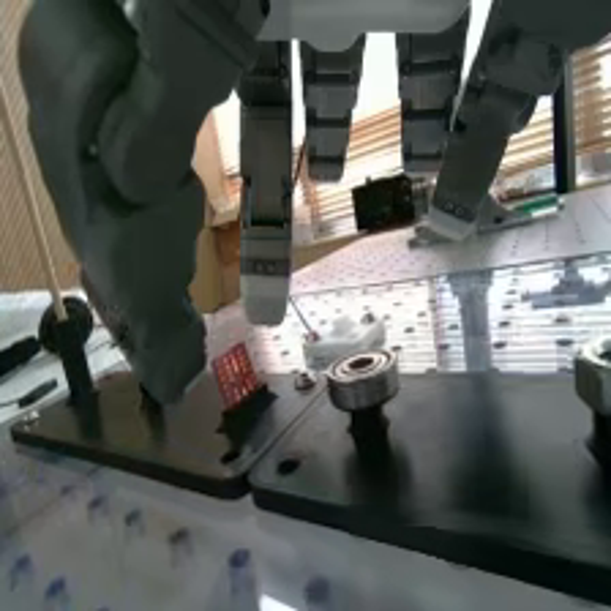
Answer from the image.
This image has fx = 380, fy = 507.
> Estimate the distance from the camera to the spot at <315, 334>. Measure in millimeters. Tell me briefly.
Roughly 229 millimeters from the viewpoint.
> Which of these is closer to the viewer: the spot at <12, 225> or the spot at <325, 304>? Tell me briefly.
The spot at <325, 304>, it seems.
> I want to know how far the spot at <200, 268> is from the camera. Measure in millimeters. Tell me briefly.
3387 millimeters.
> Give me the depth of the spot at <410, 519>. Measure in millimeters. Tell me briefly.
Around 88 millimeters.
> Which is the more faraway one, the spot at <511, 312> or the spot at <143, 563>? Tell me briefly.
The spot at <511, 312> is more distant.
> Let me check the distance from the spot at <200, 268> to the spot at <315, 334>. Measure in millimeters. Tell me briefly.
3319 millimeters
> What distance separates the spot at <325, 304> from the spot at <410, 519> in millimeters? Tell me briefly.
It comes to 257 millimeters.
